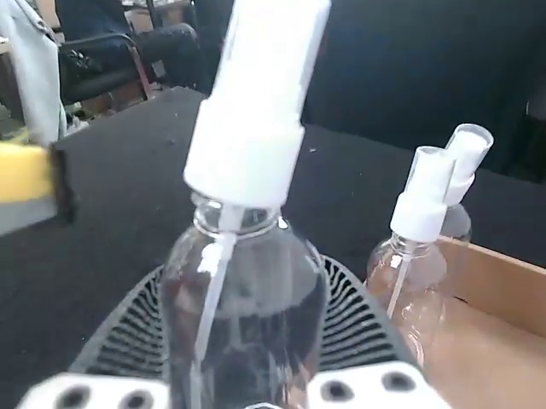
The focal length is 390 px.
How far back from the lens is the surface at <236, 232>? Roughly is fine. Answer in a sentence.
It's about 9 centimeters away.
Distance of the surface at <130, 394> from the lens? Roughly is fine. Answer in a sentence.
It's about 8 centimeters away.
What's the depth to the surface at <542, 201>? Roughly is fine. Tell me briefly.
Somewhere near 39 centimeters.
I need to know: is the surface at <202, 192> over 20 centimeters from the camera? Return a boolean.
false
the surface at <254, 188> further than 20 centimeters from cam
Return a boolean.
false
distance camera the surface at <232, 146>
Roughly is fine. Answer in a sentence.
It's 8 centimeters away.
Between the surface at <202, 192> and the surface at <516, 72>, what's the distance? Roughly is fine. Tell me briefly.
58 centimeters or so.
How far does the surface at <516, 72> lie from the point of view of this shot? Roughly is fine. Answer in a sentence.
It's 52 centimeters away.
